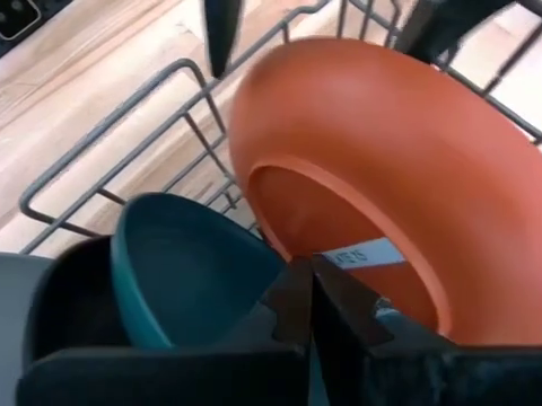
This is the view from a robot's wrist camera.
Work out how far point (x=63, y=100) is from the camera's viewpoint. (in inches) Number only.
13.6
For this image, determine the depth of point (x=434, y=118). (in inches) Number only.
3.7
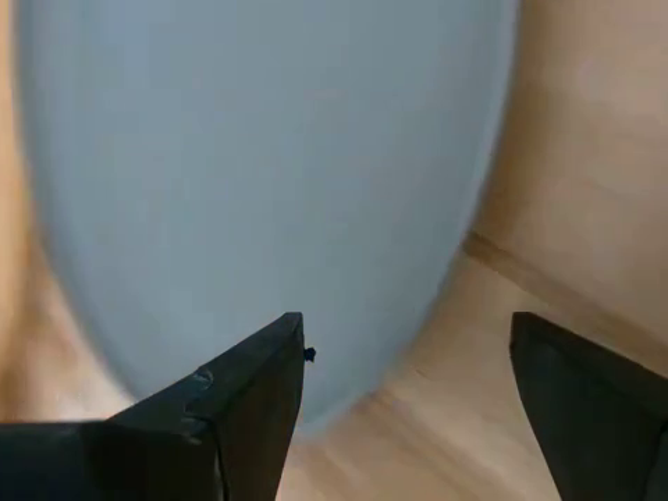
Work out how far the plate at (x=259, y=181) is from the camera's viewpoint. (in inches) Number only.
6.3
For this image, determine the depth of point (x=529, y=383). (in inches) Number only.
3.7
